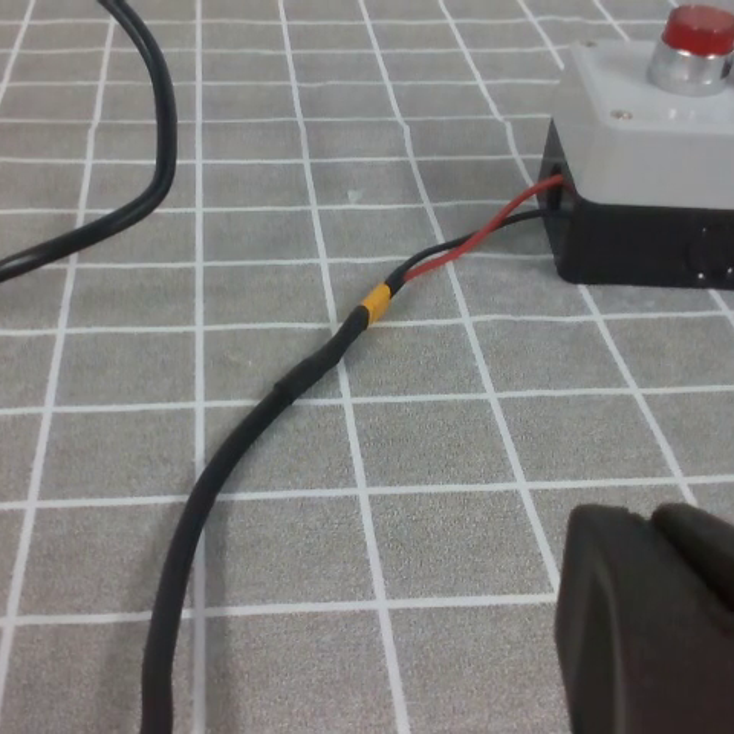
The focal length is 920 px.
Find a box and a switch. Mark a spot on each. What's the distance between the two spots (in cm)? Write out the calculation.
Box: pixel (658, 146), depth ≈ 31.7 cm
Switch: pixel (699, 31), depth ≈ 31.5 cm
Difference across the image ≈ 4.0 cm
Depth difference = 31.7 − 31.5 = 0.2 cm
Distance = √(difference across the image² + depth difference²) = √(4.0² + 0.2²) = 4.0 cm
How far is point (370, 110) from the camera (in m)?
0.458
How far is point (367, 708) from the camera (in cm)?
22.7
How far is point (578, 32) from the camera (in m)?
0.529
